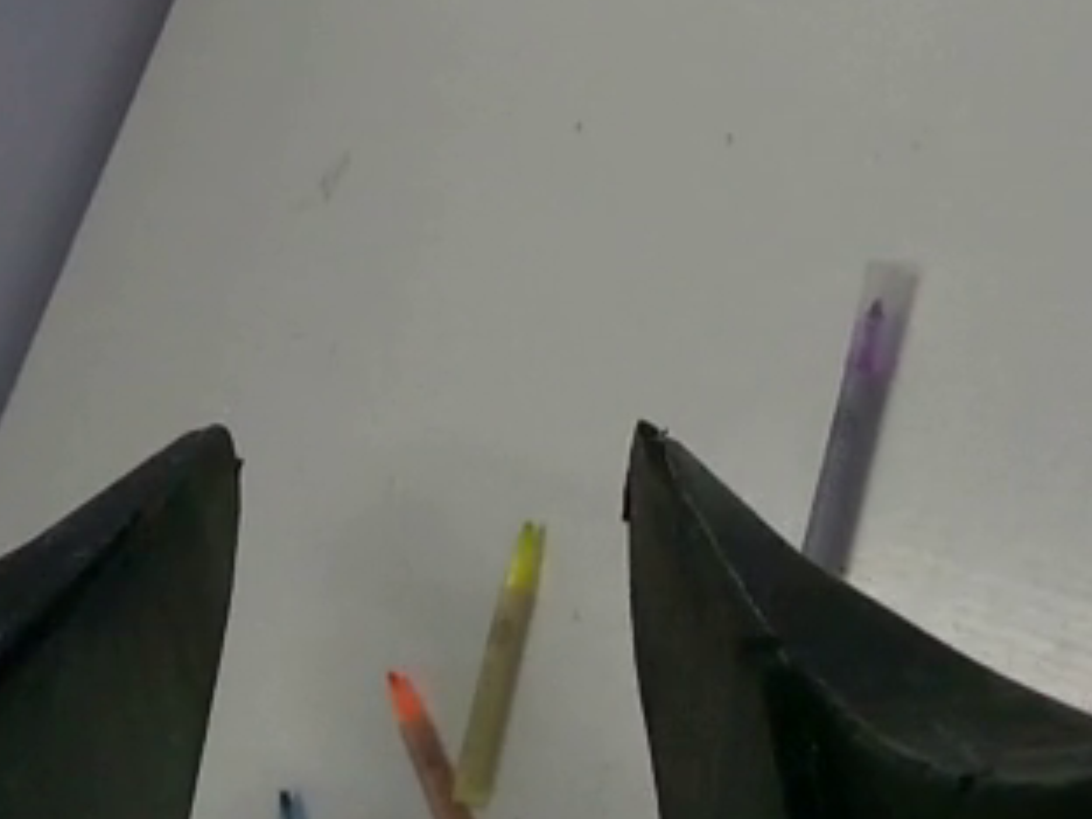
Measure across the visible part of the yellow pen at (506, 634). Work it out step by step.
True size ≈ 10.6 cm
Edge pixels: (469, 802), (532, 522)
Size in pixels = √((532 − 469)² + (802 − 522)²) = 287 px
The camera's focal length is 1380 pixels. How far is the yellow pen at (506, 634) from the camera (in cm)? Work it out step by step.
Depth = focal length × true size ÷ size in pixels = 1380 × 10.6 ÷ 287 = 51.0 cm
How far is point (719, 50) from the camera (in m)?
0.57
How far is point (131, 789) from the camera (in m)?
0.11
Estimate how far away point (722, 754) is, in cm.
9.0
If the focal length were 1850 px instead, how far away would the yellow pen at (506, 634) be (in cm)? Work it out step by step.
Depth = focal length × true size ÷ size in pixels = 1850 × 10.6 ÷ 287 = 68.3 cm
